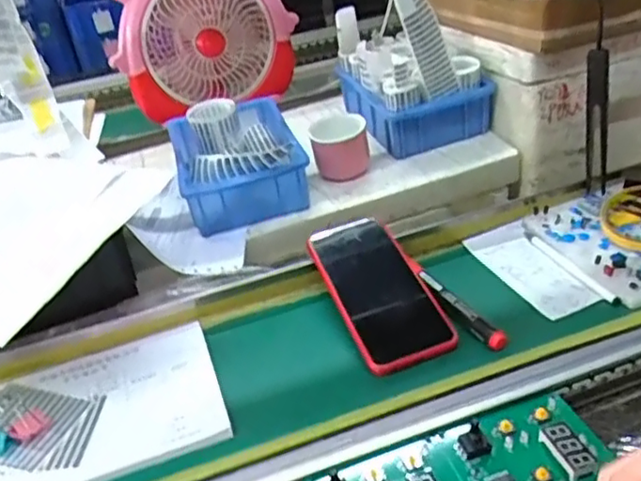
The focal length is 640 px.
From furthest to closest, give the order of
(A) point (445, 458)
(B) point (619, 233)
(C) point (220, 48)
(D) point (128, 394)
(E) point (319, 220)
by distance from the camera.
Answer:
(C) point (220, 48) → (E) point (319, 220) → (B) point (619, 233) → (D) point (128, 394) → (A) point (445, 458)

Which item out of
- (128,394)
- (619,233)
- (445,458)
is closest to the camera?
(445,458)

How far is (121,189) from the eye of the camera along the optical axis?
0.54 meters

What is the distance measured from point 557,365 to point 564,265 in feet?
0.38

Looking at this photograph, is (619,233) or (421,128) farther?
(421,128)

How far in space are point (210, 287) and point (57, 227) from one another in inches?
5.42

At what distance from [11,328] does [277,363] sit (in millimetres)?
208

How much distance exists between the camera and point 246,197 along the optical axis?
636mm

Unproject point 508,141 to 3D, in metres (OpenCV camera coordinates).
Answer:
(0.201, -0.106, 0.687)

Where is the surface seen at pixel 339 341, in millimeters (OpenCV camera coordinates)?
(17, 87, 552)

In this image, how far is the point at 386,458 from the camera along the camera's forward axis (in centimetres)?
45.2

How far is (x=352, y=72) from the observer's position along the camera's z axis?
0.76m

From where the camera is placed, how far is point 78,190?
1.903 ft

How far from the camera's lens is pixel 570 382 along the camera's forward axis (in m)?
0.48

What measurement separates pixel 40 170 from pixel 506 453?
490mm

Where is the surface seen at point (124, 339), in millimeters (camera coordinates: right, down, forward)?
(-176, 89, 576)

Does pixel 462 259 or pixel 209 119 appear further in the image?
pixel 209 119

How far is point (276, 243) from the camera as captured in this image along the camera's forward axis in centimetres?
64.4

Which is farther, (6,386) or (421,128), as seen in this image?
(421,128)

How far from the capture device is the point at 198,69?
898mm

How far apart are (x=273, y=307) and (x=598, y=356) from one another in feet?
0.92

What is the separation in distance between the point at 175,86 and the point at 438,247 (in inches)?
19.49

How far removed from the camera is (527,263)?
595mm
